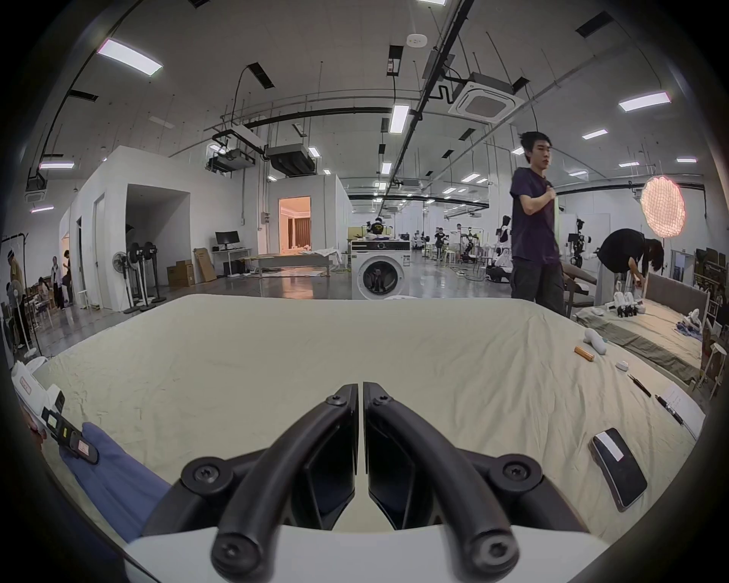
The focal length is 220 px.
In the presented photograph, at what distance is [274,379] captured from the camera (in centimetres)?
40.2

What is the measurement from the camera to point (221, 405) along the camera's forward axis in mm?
304

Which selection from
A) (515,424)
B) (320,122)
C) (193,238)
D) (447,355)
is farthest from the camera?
(320,122)

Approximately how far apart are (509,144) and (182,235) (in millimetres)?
10292

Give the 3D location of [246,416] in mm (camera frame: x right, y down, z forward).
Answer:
(-202, 213, 292)

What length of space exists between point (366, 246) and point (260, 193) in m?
5.75

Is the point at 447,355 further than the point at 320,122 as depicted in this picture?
No

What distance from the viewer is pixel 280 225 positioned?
6.69 meters

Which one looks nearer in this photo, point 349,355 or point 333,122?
point 349,355

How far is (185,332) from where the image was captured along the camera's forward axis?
569mm

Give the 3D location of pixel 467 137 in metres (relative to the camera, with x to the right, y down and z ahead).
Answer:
(4.009, -6.060, 6.425)

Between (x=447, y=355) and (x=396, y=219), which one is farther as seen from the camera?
(x=396, y=219)

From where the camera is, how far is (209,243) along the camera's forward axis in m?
4.77

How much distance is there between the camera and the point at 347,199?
7.77 metres

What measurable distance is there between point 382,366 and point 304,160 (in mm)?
6551

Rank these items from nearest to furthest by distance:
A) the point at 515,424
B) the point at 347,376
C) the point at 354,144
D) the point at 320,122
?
the point at 515,424 < the point at 347,376 < the point at 320,122 < the point at 354,144

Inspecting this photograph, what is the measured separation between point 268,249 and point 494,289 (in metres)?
6.66

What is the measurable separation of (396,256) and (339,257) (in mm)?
556

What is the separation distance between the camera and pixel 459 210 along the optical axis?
24.296 ft

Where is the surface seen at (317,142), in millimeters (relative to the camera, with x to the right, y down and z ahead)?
(-1916, -6026, 7246)

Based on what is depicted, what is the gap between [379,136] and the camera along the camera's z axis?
699.1 cm

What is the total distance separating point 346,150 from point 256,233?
513.5 cm

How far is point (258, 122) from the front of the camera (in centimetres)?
344.6
